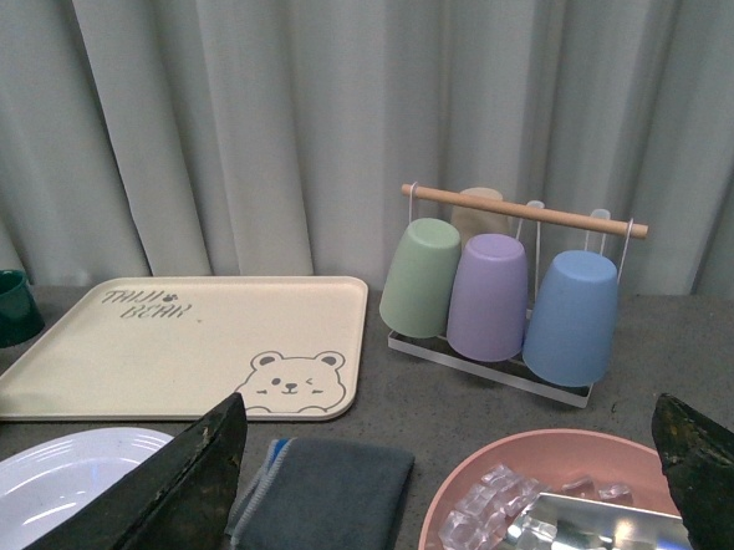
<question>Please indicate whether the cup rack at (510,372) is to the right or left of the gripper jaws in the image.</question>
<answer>Right</answer>
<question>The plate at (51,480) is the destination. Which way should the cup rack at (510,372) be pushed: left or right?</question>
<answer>Left</answer>
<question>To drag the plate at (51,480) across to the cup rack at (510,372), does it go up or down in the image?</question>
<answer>Up</answer>
